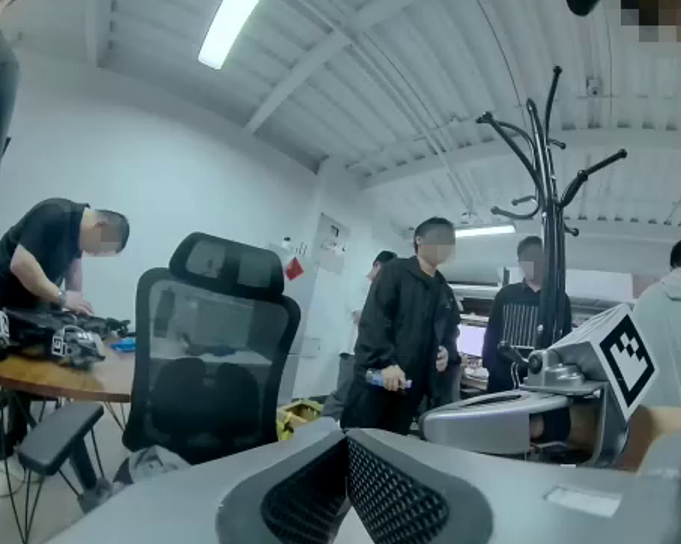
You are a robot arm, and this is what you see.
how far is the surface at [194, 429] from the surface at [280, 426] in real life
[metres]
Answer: 1.118 metres.
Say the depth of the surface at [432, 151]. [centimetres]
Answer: 207.6 centimetres.
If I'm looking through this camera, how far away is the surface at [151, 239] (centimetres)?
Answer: 145.4 centimetres.
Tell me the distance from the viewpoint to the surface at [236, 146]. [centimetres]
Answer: 191.3 centimetres.
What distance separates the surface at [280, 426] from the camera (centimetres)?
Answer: 134.6 centimetres.
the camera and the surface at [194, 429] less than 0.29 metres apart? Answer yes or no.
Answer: No.
